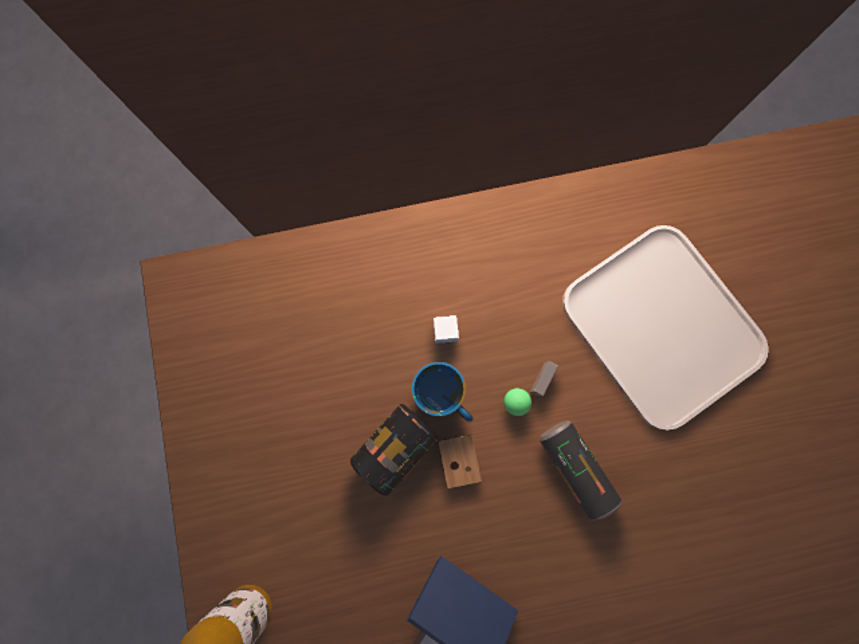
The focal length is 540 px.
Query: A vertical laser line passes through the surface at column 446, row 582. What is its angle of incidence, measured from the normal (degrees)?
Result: 33
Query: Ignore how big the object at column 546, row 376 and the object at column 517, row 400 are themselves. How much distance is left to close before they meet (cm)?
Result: 0.7
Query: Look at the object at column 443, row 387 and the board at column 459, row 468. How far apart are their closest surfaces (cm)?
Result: 2.2
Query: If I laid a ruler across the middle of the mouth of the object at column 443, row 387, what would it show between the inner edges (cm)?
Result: 6.8
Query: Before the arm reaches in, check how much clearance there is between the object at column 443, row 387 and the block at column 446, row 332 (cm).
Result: 3.7
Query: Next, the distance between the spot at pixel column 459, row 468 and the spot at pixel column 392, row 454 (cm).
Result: 11.1
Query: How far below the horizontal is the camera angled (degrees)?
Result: 80
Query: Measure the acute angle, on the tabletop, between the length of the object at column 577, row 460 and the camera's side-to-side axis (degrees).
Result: 58
